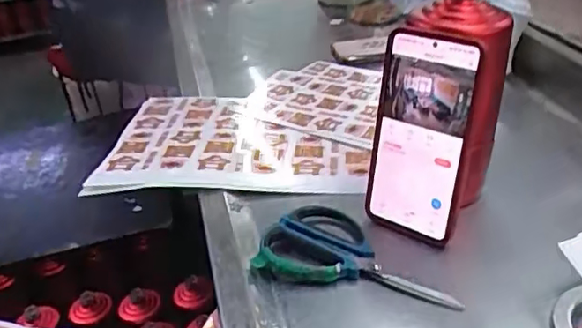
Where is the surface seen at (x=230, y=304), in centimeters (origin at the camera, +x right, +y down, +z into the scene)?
(-4.6, 10.6, 44.8)

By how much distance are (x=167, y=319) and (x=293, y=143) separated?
549 millimetres

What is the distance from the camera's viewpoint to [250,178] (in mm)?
593

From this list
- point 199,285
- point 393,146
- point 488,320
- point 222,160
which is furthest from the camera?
point 199,285

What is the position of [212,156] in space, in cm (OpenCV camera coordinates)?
(-8.2, -0.8, 62.4)

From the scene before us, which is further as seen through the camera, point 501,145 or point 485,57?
point 501,145

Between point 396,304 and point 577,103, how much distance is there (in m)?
0.450

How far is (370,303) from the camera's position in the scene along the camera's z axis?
441 mm

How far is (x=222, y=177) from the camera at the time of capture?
1.962 feet

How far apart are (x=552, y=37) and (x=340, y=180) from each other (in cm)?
44.7

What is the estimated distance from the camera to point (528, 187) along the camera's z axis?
565 mm

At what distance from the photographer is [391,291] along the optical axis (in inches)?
17.72

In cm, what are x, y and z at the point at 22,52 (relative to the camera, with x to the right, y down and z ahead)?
(-107.9, -44.8, 238.0)

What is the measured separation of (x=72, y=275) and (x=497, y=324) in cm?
99.6

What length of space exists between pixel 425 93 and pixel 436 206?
0.092 meters

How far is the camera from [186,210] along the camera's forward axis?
1.270 metres

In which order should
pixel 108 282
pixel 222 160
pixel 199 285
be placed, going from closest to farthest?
pixel 222 160 → pixel 199 285 → pixel 108 282

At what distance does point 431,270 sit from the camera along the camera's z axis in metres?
0.488

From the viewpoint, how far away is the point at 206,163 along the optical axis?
0.613m

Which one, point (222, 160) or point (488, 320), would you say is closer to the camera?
point (488, 320)

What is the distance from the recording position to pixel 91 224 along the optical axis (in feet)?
4.462

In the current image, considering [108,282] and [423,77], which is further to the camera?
[108,282]

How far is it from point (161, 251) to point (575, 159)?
88.4 cm
